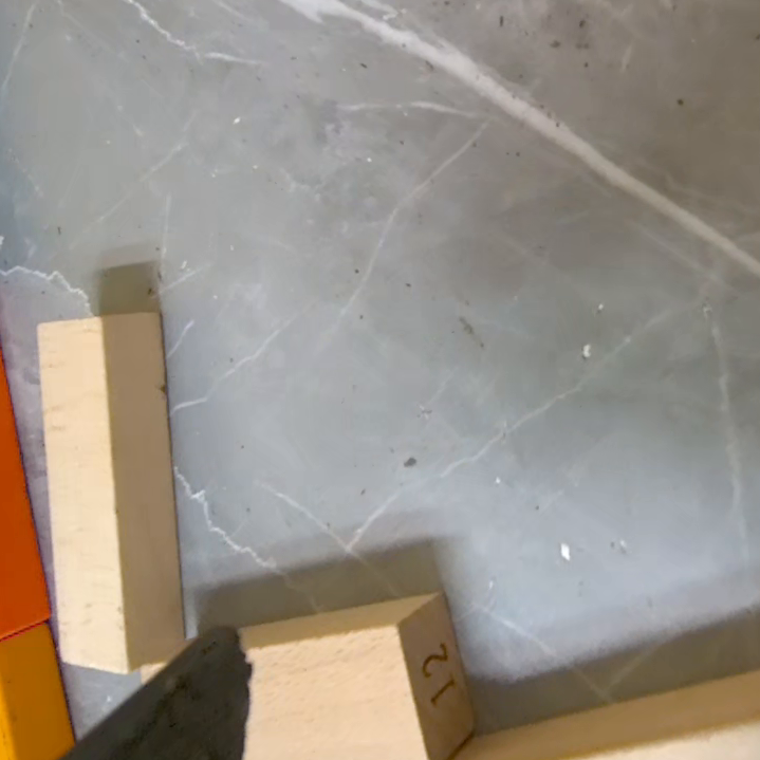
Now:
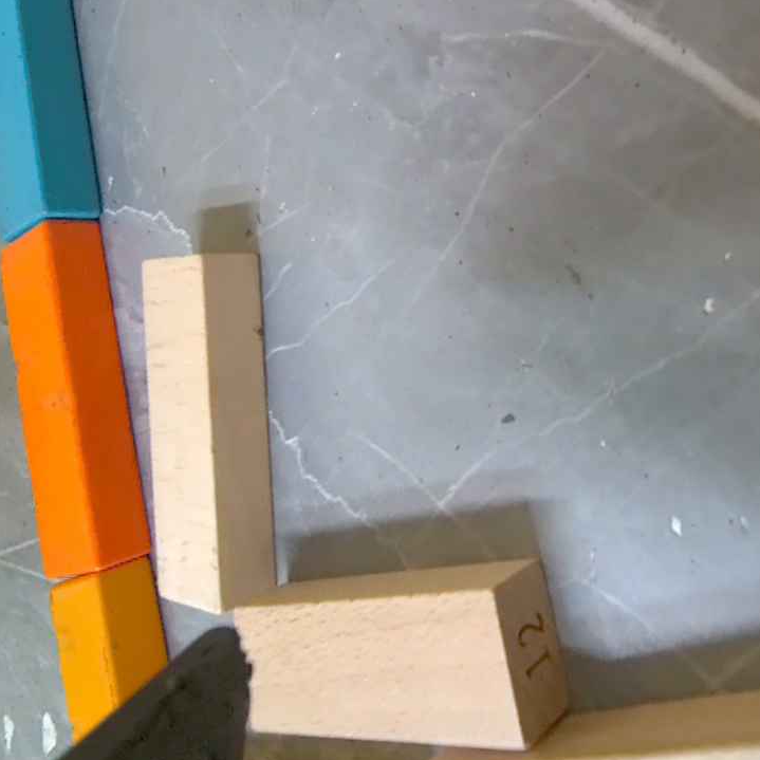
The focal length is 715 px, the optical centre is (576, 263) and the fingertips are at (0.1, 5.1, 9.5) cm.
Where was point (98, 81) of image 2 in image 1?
out of view
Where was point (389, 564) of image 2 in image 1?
[299, 609]
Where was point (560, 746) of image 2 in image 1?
out of view
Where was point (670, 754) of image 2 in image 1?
out of view
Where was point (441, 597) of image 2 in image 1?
[348, 636]
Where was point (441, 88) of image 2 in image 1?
[338, 153]
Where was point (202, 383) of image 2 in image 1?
[105, 443]
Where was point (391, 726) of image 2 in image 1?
out of view
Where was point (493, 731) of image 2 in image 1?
out of view
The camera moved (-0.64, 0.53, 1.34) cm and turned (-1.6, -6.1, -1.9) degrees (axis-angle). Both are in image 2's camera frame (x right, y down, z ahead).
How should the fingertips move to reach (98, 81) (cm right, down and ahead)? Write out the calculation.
Match in image 1: out of view, so can't triangulate
Depth ≈ 21.0 cm
Right of the camera ≈ -14.1 cm
Down from the camera ≈ -5.0 cm
From the fingertips = (right, down, depth) − fingertips = (-14.1, -5.0, 21.0) − (0.1, 5.1, 9.5) = (-14.2, -10.1, 11.5) cm
If I closed now, would that point be between the fingertips? no
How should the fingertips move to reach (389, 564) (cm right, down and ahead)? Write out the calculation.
Match in image 1: (299, 609)
Lens distortion: small
Without the rotation = (299, 609) rotated by (1.6, 6.1, 1.9) degrees = (376, 566)
Parallax in x = 376 − 389 = -13 px
Pixels from centre = 376 − 576 = -200 px
Depth = (focal length × move right − pixels from centre × move ahead) / parallax = (715 × (-0.64) − (-200) × 1.34) / (-13) = (-457.6 − (-268)) / (-13) = -189.6 / (-13) = 14.6 cm
Right of the camera ≈ -3.8 cm
Down from the camera ≈ 5.8 cm
From the fingertips = (right, down, depth) − fingertips = (-3.8, 5.8, 14.6) − (0.1, 5.1, 9.5) = (-3.9, 0.7, 5.1) cm
If I closed now, would that point be between the fingertips? no
